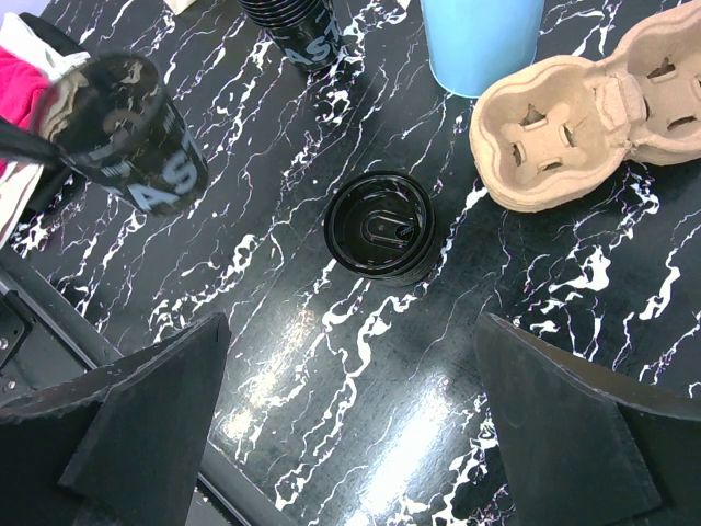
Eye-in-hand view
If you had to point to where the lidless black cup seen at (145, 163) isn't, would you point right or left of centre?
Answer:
right
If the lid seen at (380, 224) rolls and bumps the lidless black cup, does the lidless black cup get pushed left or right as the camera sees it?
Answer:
left
